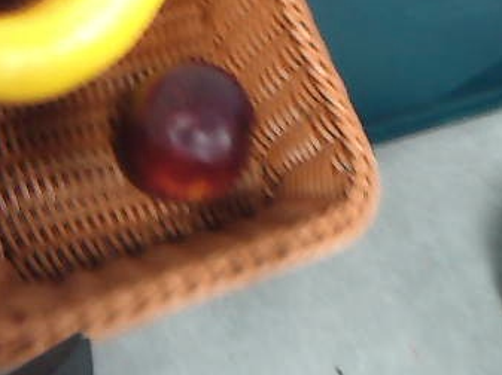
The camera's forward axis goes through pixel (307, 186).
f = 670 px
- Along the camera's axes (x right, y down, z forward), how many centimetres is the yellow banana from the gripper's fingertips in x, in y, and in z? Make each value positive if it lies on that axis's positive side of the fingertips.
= -12.0, -8.5, 16.5
